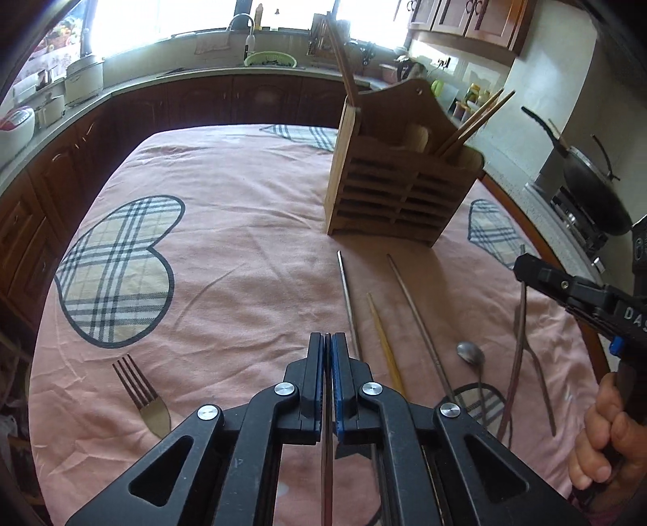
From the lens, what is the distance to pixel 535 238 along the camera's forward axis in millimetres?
445

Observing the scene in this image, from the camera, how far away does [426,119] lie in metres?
0.234

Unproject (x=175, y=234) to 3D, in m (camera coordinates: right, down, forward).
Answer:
(-0.170, -0.049, 0.243)

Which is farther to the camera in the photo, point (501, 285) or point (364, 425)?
point (501, 285)

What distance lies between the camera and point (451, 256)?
0.317m

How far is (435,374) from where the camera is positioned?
207 millimetres

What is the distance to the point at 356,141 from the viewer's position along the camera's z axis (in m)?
0.202

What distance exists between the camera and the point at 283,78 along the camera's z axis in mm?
1000

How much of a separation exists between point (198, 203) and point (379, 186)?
0.222 metres

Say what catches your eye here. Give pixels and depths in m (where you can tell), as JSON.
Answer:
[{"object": "steel chopstick", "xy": [327, 453]}, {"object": "desk", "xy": [242, 251], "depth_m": 0.247}]

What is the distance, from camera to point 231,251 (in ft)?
0.799

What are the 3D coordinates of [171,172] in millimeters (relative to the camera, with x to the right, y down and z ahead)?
(-242, -163, 313)

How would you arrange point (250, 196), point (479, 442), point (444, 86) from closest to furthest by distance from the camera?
1. point (479, 442)
2. point (250, 196)
3. point (444, 86)

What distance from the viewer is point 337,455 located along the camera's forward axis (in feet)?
0.496

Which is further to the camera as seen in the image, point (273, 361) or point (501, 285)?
point (501, 285)

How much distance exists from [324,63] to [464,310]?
172.3cm

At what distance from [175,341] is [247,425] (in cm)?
15.5

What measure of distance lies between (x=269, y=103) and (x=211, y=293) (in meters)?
1.324
